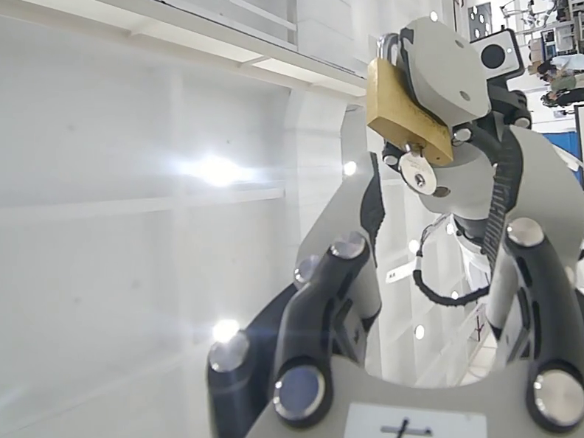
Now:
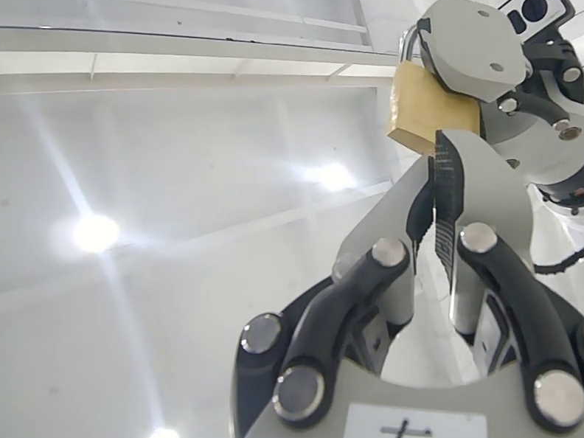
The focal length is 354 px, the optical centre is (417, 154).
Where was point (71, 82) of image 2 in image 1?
out of view
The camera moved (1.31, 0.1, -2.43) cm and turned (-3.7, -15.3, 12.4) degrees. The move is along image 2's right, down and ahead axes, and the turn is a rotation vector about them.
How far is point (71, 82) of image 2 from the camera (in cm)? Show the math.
Same point in image 1: out of view, so can't triangulate
Depth by eye ≈ 309.5 cm
